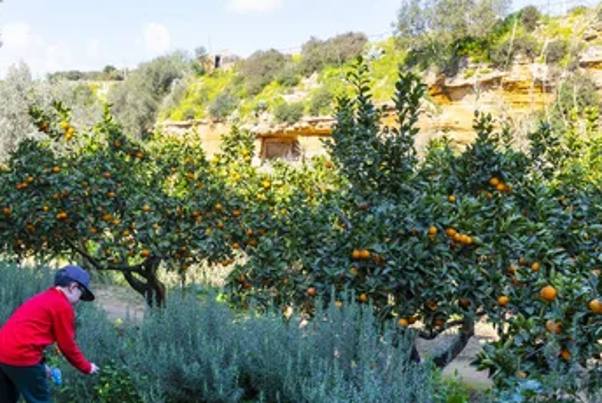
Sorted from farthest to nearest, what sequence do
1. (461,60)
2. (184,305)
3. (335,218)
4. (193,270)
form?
(461,60)
(193,270)
(335,218)
(184,305)

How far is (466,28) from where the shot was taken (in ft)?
94.1

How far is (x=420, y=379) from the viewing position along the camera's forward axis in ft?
12.4

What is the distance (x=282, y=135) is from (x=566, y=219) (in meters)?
26.5

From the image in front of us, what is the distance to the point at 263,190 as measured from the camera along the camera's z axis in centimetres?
771

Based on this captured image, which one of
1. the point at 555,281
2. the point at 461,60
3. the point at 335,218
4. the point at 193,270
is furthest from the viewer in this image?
the point at 461,60

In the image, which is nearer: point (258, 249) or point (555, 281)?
point (555, 281)

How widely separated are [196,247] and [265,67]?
99.6 feet

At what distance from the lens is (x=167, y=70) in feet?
130

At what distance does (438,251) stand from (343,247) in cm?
73

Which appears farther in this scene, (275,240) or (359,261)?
(275,240)

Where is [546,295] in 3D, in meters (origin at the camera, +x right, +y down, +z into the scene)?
(1.19, 0.46, 3.34)

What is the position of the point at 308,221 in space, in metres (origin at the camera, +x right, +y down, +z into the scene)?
(0.06, 0.17, 5.54)

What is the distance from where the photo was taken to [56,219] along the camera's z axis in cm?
671

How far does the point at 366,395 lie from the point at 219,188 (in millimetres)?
4012

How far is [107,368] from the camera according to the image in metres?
4.33

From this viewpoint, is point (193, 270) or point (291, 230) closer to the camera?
point (291, 230)

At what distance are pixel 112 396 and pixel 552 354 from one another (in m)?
2.72

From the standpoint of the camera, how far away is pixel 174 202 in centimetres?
682

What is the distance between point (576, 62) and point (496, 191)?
76.6 ft

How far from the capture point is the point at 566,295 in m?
3.36

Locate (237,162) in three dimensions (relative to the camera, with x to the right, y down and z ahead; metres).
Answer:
(-0.84, -0.51, 8.58)

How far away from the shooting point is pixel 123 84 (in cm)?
3987
